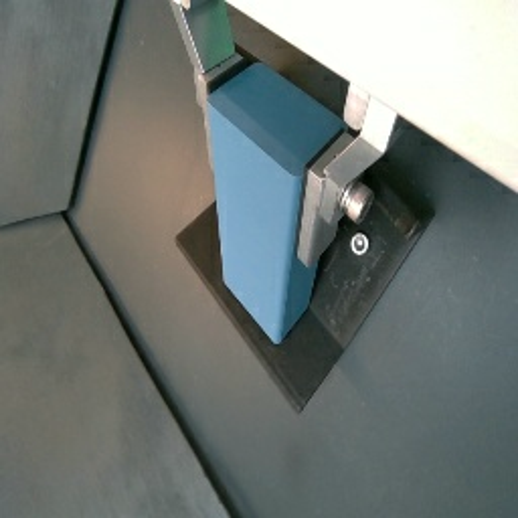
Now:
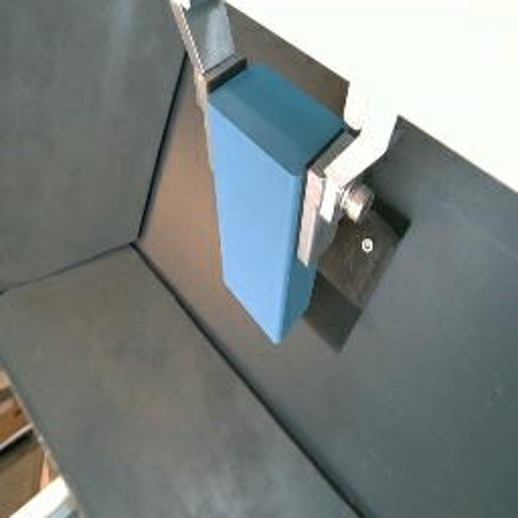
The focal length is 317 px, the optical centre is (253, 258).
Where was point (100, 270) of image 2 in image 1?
[18, 242]
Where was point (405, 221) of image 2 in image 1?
[426, 209]
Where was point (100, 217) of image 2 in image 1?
[18, 172]
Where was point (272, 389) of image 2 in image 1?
[213, 439]
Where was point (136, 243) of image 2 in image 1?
[68, 214]
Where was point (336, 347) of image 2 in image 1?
[297, 403]
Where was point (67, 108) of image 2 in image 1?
out of view
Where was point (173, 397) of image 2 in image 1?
[77, 427]
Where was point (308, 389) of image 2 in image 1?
[261, 451]
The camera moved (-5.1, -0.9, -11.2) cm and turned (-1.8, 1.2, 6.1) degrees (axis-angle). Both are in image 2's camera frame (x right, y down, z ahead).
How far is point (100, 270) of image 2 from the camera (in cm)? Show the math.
Same point in image 1: (18, 242)
Lens distortion: small
Without the rotation = (18, 242) rotated by (1.8, -1.2, -6.1) degrees = (6, 258)
Parallax in x = 6 - 100 = -94 px
Pixels from centre = 6 - 253 = -247 px
Depth = (focal length * move right - pixels from centre * move ahead) / parallax = (317 * (-5.1) - (-247) * (-11.2)) / (-94) = (-1616.7 - 2766.4) / (-94) = -4383.1 / (-94) = 46.6 cm
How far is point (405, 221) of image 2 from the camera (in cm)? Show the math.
Same point in image 1: (426, 209)
Lens distortion: small, but non-square pixels can throw off triangulation
Estimated depth ≈ 27.1 cm
